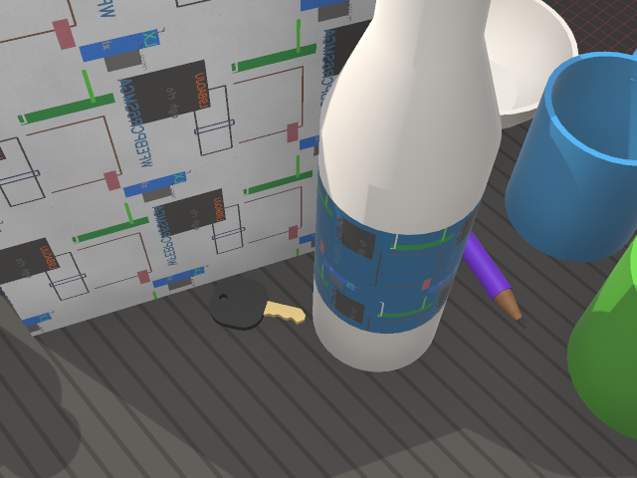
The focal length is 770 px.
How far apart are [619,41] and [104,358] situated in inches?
60.96

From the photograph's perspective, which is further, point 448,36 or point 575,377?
point 575,377

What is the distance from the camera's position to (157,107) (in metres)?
0.269

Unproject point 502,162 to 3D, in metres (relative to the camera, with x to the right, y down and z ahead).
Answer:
(0.101, -0.042, 0.424)

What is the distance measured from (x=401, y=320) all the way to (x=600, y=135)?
169 millimetres

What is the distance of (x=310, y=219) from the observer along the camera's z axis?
1.193ft

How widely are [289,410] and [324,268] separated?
3.01 inches

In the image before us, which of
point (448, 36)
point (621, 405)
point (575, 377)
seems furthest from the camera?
point (575, 377)

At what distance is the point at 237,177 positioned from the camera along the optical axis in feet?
1.042

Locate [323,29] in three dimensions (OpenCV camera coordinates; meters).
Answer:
(0.002, -0.073, 0.268)

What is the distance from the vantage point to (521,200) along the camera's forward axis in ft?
1.262

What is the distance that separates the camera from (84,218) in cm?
30.4

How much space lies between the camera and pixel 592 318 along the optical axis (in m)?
0.331

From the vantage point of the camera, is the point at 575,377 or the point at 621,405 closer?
the point at 621,405

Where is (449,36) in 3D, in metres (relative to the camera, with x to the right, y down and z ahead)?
(0.035, -0.054, 0.205)

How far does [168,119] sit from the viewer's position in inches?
10.86

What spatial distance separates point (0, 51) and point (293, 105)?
10.7 centimetres

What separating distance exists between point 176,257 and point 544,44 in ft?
0.806

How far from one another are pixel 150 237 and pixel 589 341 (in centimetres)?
19.3

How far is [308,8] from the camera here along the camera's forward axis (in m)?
0.257

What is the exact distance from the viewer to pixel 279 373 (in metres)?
0.353

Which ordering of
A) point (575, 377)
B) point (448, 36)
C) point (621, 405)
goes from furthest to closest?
point (575, 377) → point (621, 405) → point (448, 36)

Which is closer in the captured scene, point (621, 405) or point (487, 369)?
point (621, 405)
